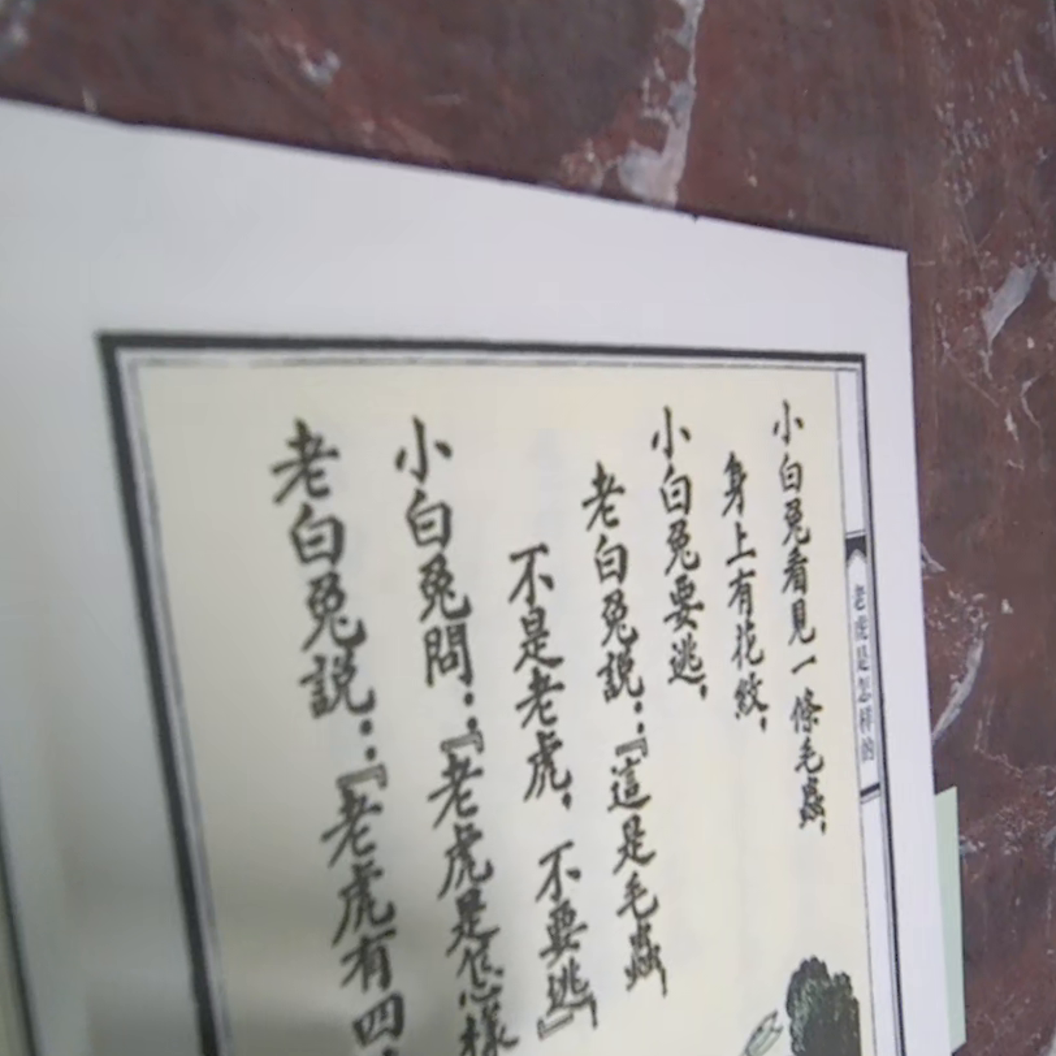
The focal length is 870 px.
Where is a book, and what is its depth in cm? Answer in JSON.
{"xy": [85, 633], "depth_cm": 7.7}
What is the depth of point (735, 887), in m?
0.14
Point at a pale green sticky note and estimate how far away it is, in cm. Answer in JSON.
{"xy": [952, 861], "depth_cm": 19.0}
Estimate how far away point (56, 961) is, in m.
0.08
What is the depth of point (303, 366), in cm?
9.1
